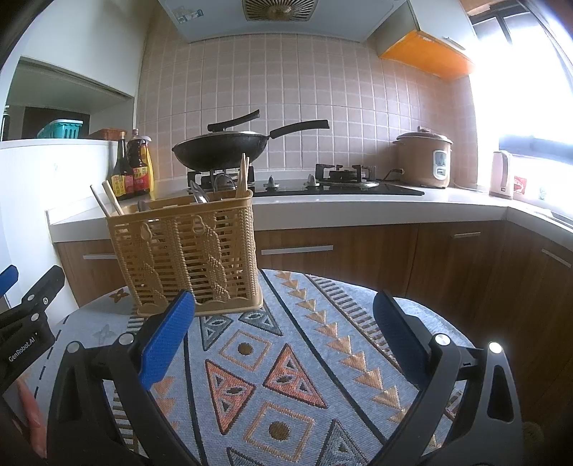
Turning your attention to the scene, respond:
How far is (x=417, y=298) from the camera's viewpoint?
0.531 meters

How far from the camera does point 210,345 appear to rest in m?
0.212

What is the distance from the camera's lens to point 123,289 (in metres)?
0.303

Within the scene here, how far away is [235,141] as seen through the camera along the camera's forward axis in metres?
0.541

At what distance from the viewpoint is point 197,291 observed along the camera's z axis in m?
0.248

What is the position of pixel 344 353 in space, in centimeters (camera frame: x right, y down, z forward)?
(6.0, 12.3, 19.8)

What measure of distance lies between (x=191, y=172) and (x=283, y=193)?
0.372 metres

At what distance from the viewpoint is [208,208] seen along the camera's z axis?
0.715ft

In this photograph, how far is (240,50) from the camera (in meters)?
0.748

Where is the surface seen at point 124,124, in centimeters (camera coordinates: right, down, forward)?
(-78.8, -53.5, 76.1)

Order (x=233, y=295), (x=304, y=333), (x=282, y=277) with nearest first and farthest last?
(x=304, y=333)
(x=233, y=295)
(x=282, y=277)

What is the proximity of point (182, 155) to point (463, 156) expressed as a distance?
4.614ft

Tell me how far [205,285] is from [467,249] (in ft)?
2.239

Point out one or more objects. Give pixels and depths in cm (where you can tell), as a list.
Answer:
- kettle (501, 176)
- rice cooker (424, 158): 74.3 cm
- patterned cloth (287, 376): 17.5 cm

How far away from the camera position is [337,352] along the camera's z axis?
200 millimetres

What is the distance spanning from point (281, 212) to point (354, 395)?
31.5cm

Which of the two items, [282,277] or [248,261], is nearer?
[248,261]

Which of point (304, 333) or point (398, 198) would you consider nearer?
point (304, 333)
